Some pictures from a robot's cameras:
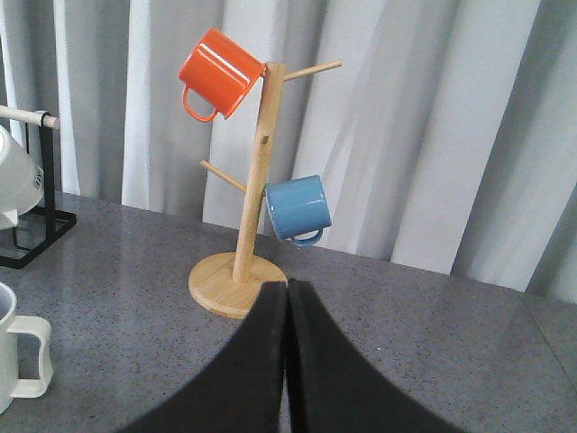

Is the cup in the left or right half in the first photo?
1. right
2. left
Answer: 2.
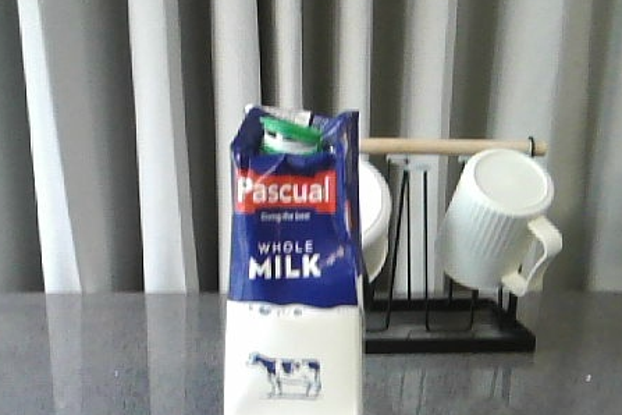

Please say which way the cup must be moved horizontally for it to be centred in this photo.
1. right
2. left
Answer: 2.
